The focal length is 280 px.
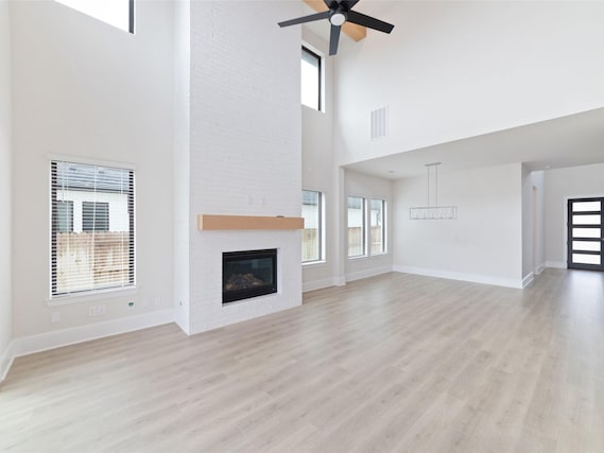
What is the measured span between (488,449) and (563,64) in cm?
445

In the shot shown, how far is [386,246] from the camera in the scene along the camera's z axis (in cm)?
817

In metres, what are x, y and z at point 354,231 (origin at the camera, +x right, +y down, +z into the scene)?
(1.41, 0.14, 7.30)

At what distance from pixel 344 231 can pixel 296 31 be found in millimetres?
4127

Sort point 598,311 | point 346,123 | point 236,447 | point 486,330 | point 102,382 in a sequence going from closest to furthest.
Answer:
point 236,447 → point 102,382 → point 486,330 → point 598,311 → point 346,123

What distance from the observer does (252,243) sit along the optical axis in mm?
4334

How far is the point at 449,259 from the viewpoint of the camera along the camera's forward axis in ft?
23.3

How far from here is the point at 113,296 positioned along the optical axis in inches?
147

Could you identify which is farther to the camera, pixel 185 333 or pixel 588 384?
pixel 185 333

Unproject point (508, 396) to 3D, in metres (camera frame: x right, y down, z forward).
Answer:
(1.73, 1.42, 2.21)

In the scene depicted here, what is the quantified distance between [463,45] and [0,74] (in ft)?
19.3

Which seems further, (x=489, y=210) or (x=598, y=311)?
(x=489, y=210)

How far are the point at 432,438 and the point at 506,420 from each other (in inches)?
25.1

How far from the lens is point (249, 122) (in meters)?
4.30

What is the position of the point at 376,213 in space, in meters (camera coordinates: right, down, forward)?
(2.20, -0.38, 7.98)

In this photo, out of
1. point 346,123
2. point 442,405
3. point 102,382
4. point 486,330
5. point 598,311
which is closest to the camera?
point 442,405

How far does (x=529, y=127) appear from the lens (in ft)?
12.6

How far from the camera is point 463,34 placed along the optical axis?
4.29 metres

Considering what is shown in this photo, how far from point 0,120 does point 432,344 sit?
510 cm

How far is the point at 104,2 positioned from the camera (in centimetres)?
374

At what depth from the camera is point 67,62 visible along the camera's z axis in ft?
11.3

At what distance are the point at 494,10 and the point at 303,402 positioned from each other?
5.69m

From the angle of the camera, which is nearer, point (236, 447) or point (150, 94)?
point (236, 447)
